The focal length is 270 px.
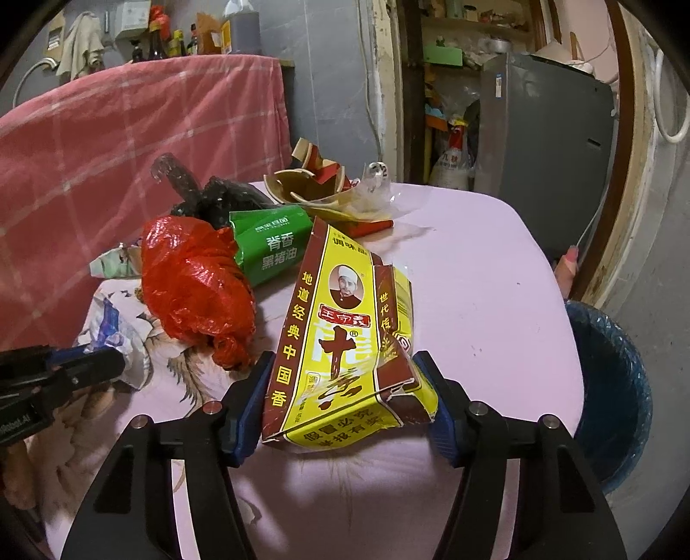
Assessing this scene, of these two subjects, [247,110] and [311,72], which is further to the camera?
[311,72]

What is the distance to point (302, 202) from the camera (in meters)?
0.180

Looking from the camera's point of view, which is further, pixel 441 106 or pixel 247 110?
pixel 441 106

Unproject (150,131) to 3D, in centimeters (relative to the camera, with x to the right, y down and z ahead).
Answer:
(-25.6, -20.8, 23.8)

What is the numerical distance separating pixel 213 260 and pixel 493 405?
148 millimetres

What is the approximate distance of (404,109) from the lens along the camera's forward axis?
0.537m

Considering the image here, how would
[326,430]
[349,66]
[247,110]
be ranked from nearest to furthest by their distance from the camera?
1. [326,430]
2. [247,110]
3. [349,66]

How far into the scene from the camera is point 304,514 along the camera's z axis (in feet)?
0.252

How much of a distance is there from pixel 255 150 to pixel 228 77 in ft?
0.548

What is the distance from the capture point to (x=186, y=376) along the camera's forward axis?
0.128m

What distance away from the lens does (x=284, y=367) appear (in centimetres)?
9.5

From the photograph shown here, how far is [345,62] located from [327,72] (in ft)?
0.172

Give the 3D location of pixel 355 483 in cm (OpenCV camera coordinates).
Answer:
(0.5, 8.1, 8.7)

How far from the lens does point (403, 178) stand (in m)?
0.645

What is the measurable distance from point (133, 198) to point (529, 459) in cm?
42.0

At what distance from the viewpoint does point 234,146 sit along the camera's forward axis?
40.0 cm

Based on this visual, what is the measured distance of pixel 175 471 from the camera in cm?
8.6

